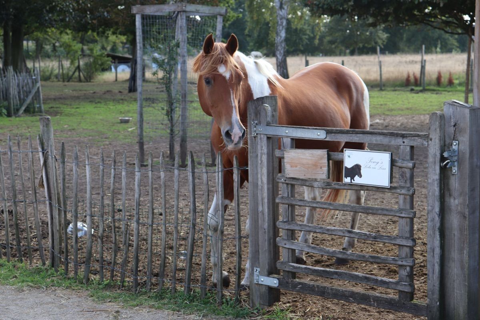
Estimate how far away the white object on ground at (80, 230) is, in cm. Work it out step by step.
Endpoints: (68, 225), (92, 234)
Actual span ~ 27.1 cm
Span in pixels = sqrt((92 - 68)**2 + (234 - 225)**2) = 26 px
Focal length ~ 500 px
Distance = focal length * actual span / span in pixels = 500 * 27.1 / 26 = 521.2 cm
